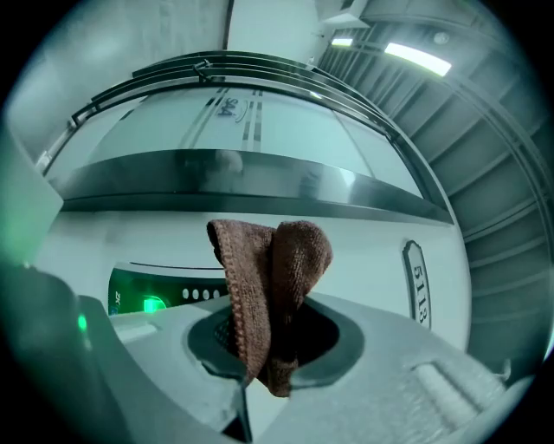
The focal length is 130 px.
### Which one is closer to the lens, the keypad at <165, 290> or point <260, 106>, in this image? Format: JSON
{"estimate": "keypad at <165, 290>"}

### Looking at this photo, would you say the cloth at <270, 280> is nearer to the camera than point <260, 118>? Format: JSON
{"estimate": true}

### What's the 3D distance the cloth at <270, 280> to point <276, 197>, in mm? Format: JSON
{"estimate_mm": 109}

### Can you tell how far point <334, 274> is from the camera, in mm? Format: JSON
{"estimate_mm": 176}

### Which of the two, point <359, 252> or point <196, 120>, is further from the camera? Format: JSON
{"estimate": "point <196, 120>"}

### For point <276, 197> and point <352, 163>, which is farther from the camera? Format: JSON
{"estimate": "point <352, 163>"}

